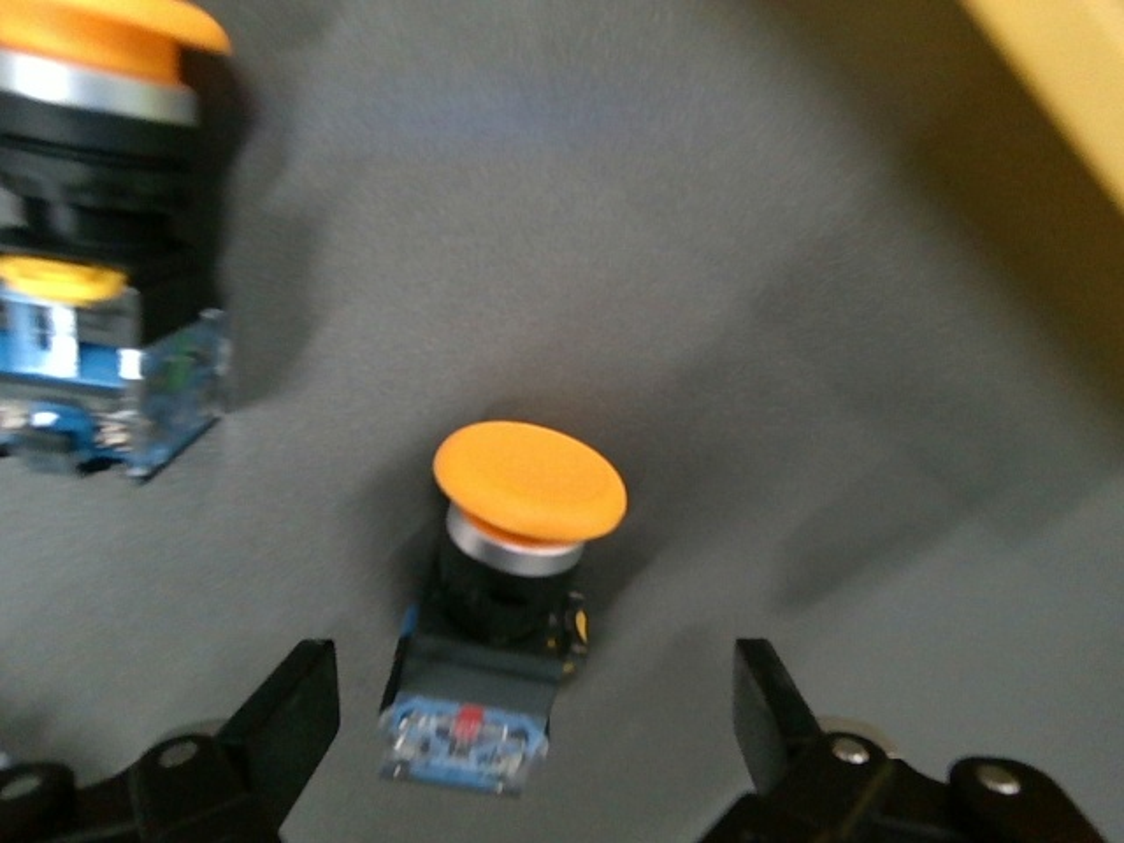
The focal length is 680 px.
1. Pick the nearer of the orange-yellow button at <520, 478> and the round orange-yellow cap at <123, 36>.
round orange-yellow cap
